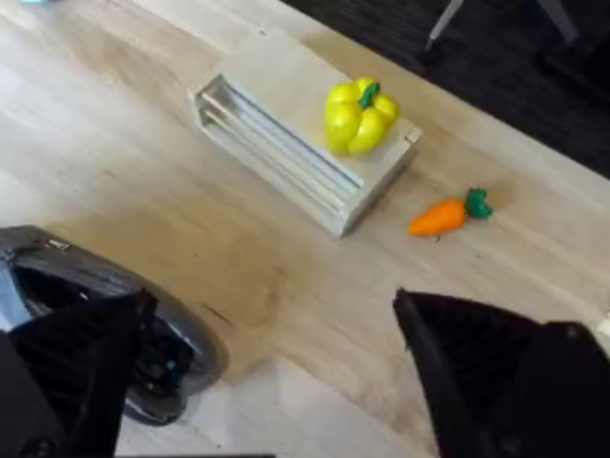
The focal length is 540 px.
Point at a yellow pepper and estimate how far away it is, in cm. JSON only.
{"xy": [359, 108], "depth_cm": 42.8}
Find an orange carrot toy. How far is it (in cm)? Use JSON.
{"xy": [445, 216], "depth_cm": 49.2}
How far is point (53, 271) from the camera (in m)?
0.415
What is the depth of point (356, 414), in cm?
47.0
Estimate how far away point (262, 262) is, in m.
0.509
